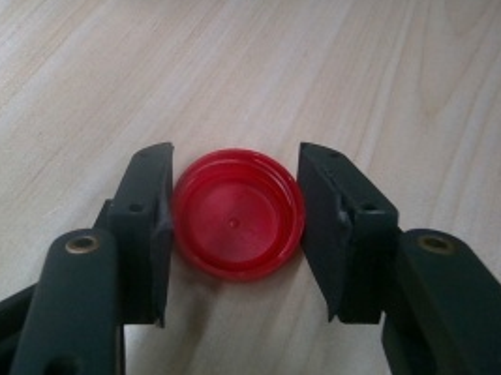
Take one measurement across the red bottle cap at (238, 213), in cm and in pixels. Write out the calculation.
Physical size ≈ 3.3 cm
Opposite edges: (238, 149), (238, 280)
Apparent size = 280 - 149 = 131 px
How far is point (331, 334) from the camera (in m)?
0.10
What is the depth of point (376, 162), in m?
0.12
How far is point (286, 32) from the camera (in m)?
0.14
